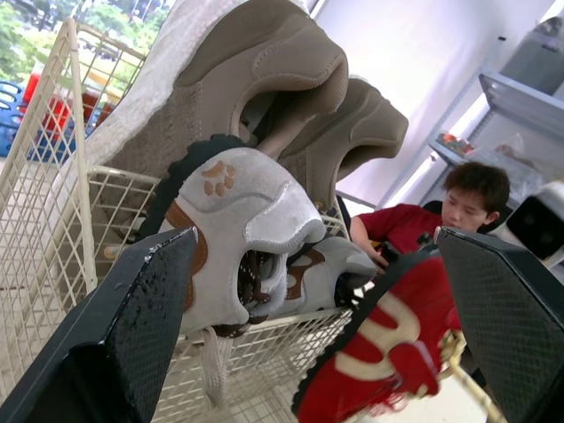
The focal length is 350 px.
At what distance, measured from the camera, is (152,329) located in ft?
0.24

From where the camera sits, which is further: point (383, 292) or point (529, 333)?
point (383, 292)

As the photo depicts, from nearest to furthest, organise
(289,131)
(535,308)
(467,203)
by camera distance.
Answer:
(535,308), (289,131), (467,203)

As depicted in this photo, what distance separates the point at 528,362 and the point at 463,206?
128.9cm

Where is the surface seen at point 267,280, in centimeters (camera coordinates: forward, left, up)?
(16.6, 0.6, -3.2)

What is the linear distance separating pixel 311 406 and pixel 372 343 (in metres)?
0.07

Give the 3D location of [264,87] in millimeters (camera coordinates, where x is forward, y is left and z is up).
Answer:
(177, 8, 62)

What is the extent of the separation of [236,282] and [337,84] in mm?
114

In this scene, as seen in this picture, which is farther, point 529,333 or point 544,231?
point 544,231

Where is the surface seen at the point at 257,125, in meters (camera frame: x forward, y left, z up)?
(0.211, 0.014, 0.051)

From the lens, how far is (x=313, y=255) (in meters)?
0.28

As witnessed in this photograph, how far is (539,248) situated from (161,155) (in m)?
0.26

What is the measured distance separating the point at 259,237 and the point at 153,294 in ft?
0.24

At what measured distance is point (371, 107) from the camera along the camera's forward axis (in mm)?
256

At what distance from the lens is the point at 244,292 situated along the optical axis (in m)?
0.16

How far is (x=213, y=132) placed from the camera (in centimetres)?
17.9

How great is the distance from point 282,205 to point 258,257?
0.03 meters

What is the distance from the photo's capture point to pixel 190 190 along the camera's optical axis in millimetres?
157

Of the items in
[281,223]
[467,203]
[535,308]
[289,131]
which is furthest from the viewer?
[467,203]

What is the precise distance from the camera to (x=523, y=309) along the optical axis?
0.07m

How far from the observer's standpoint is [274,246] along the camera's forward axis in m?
0.14

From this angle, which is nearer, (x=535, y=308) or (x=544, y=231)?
(x=535, y=308)

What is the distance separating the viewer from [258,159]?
0.16 metres
